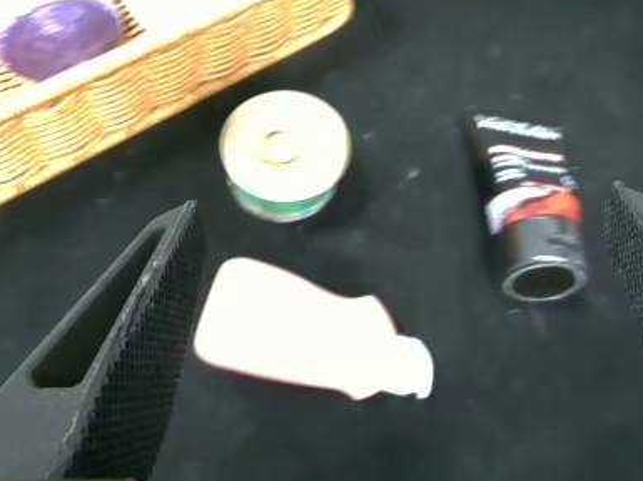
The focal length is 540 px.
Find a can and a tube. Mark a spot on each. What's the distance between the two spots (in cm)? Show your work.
Can: at (283, 142), depth ≈ 28.5 cm
Tube: at (531, 204), depth ≈ 29.1 cm
Difference in the image plane ≈ 13.7 cm
Depth difference = 29.1 - 28.5 = 0.6 cm
Distance = √(difference in the image plane² + depth difference²) = √(13.7² + 0.6²) = 13.7 cm
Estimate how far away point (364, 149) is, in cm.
33.3
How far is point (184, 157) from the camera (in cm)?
31.1
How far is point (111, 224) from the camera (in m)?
0.29
